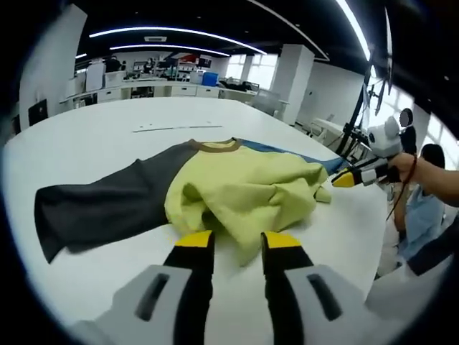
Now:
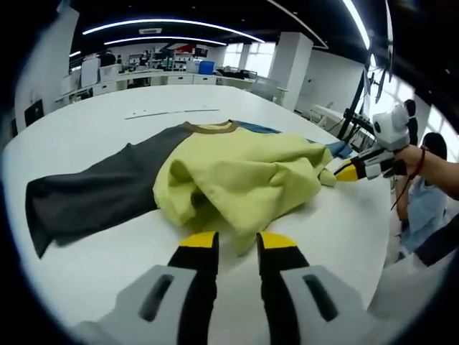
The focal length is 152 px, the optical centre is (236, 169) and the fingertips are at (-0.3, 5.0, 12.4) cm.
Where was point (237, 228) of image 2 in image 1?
[240, 243]
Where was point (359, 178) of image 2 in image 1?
[355, 184]
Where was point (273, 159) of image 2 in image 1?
[273, 181]
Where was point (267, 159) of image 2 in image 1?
[267, 182]
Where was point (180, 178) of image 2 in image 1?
[190, 198]
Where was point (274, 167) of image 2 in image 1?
[273, 189]
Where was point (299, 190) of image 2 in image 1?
[296, 208]
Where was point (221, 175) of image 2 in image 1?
[227, 196]
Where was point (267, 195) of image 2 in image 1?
[267, 213]
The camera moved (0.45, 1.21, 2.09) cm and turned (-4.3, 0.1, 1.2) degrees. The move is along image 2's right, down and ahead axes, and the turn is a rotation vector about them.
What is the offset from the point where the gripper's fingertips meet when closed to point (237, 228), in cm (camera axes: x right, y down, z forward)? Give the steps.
Same point in image 1: (240, 243)
Lens distortion: small
Corrected for the turn = (240, 243) rotated by (4.3, -0.1, -1.2) degrees = (241, 229)
Shift in x = 241 - 237 = 4 px, too small to triangulate
Estimated depth: about 11.9 cm
Right of the camera: about 0.1 cm
Down from the camera: about 4.9 cm
Offset = (right, down, depth) - fingertips = (0.1, 4.9, 11.9) - (-0.3, 5.0, 12.4) = (0.4, -0.1, -0.5) cm
If I closed now, would that point be between the fingertips? yes
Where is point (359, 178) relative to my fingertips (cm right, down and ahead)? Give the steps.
Same point in image 1: (355, 184)
Lens distortion: too large to triangulate
Estimated depth: about 21.4 cm
Right of the camera: about 23.2 cm
Down from the camera: about 1.7 cm
Offset = (right, down, depth) - fingertips = (23.2, 1.7, 21.4) - (-0.3, 5.0, 12.4) = (23.5, -3.3, 9.0) cm
If I closed now, would that point be between the fingertips? no
